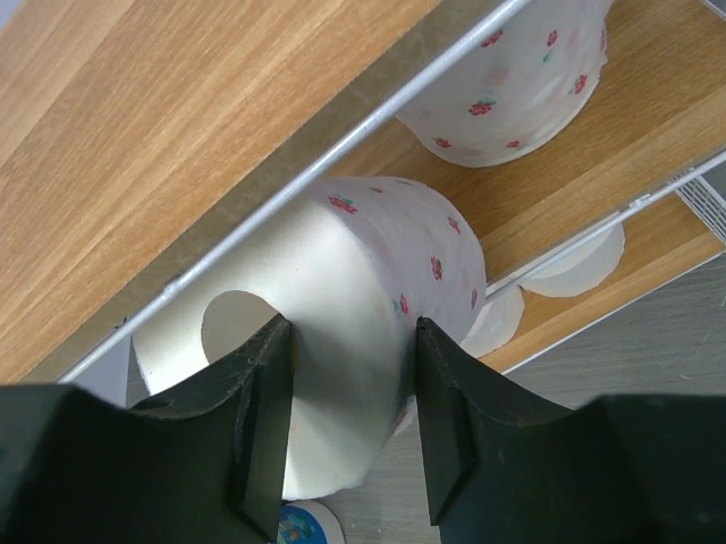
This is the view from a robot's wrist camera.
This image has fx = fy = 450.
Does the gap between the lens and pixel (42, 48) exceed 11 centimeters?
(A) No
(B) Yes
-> B
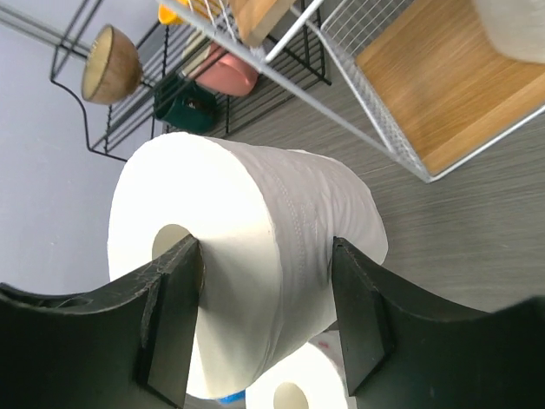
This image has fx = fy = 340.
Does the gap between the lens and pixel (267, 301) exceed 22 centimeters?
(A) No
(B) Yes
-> A
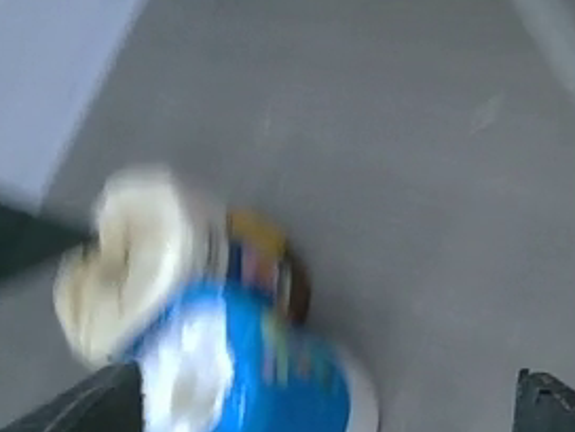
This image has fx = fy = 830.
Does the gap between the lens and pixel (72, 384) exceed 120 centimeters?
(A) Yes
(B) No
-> B
